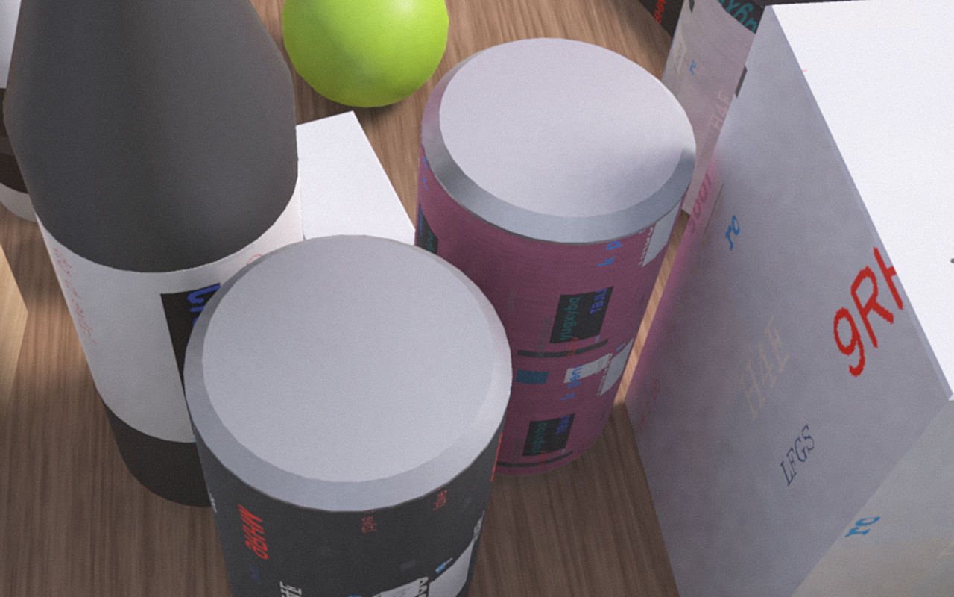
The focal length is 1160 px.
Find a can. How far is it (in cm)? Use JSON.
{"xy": [348, 419], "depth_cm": 22.3}
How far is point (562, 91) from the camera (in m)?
0.280
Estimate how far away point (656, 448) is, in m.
0.345
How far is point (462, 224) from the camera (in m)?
0.267
